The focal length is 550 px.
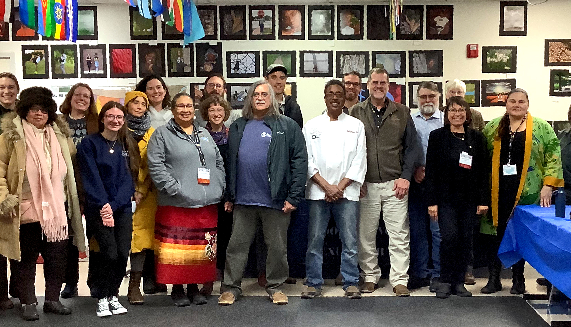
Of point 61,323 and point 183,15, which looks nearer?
point 61,323

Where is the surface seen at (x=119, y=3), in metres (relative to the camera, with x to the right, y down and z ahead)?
(-2.05, -1.97, 6.75)

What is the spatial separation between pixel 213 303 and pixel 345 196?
1.23 meters

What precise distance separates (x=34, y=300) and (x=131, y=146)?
47.7 inches

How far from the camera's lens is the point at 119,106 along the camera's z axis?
144 inches

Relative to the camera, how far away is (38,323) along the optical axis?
3550mm

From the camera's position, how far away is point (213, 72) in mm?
6779

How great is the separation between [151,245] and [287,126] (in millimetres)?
1308

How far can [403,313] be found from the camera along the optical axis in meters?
3.71

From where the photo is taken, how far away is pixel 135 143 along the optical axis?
3821 millimetres

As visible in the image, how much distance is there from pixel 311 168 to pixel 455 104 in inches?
44.9

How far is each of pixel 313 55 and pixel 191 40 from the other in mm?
2340

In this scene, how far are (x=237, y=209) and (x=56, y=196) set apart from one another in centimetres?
123

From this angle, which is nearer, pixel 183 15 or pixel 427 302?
pixel 427 302

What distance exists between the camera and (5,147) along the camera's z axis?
349 centimetres

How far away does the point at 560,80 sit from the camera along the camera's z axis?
6604 mm

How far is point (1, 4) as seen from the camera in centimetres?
313

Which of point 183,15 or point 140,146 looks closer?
point 140,146

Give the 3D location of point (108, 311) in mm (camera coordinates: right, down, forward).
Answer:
(-1190, 993, 3692)

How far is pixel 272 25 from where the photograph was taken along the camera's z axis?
6719mm

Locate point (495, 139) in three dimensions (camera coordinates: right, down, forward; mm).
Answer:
(1545, -176, 4057)
